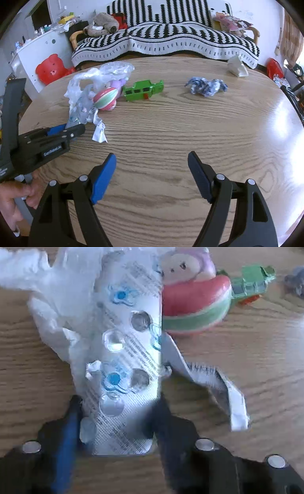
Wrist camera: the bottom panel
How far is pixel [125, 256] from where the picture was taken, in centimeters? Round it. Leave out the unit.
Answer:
12
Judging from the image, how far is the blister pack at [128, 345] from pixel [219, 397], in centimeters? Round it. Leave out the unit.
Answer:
6
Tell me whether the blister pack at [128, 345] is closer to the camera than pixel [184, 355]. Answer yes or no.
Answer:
Yes
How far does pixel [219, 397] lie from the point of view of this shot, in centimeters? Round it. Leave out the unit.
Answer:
14
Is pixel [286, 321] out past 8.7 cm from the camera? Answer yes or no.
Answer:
Yes
